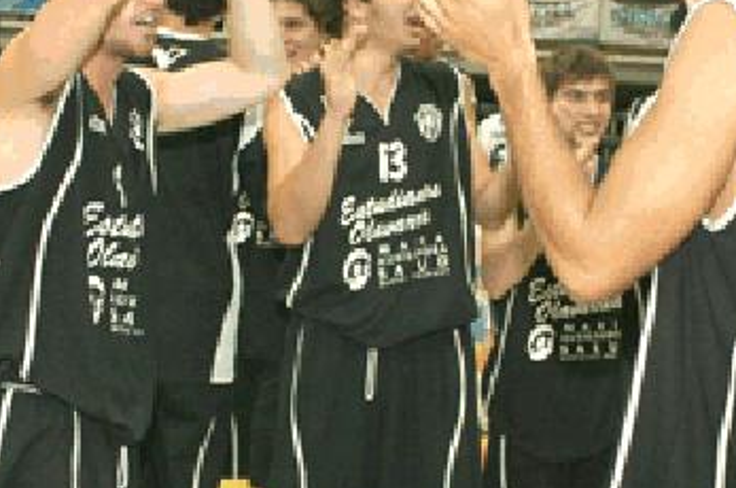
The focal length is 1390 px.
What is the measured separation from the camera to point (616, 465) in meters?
2.05

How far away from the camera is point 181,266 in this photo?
14.3 feet

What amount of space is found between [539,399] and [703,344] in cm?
246

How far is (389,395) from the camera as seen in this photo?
392 cm

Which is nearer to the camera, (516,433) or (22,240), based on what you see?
(22,240)

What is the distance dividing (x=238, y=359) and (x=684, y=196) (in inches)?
138

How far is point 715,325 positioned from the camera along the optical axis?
194 centimetres

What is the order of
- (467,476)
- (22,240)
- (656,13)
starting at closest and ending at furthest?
(22,240), (467,476), (656,13)

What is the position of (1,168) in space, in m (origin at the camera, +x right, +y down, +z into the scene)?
(-0.72, -0.15, 2.70)

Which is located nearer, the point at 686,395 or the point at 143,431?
the point at 686,395

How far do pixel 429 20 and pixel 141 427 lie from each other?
1173 mm

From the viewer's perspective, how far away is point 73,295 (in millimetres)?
2790

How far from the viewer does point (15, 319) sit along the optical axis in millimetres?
2754

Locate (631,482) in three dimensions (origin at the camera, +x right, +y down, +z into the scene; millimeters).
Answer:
(377, 343, 2013)

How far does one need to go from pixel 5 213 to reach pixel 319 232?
1348 millimetres

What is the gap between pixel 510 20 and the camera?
206cm

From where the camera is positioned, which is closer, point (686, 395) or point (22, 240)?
point (686, 395)

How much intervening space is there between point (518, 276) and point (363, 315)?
24.9 inches

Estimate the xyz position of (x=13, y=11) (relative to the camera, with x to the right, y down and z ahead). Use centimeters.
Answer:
(-498, -327, 1945)

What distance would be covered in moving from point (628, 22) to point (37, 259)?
18.5 meters

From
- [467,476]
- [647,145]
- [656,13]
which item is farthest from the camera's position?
[656,13]

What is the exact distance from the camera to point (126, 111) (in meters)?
3.11

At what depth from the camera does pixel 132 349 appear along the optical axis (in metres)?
2.91
